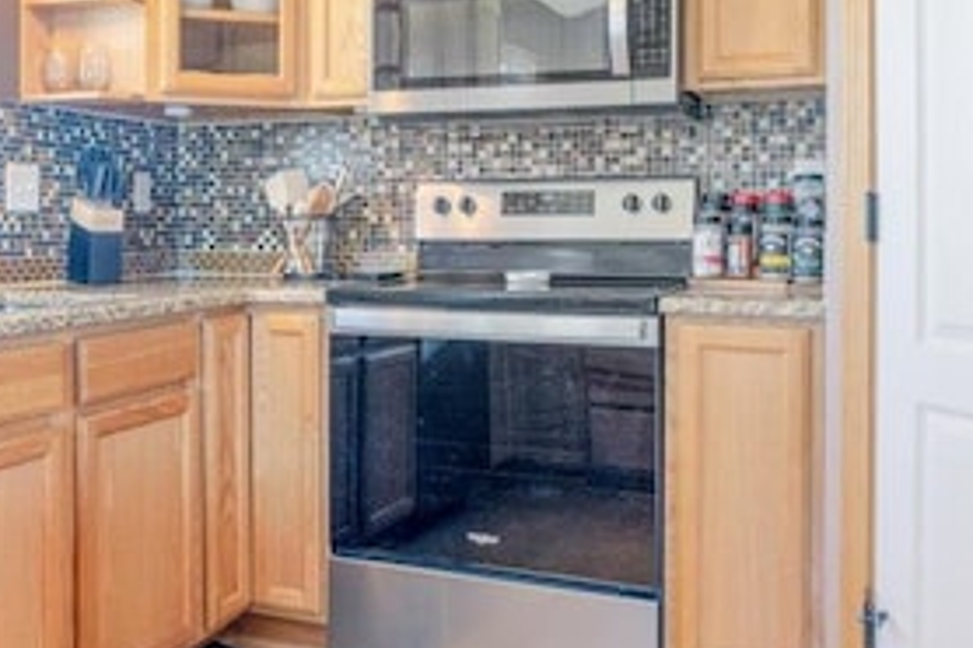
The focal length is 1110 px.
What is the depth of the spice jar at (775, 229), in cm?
271.1
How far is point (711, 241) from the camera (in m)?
2.781
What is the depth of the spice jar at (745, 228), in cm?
275.4
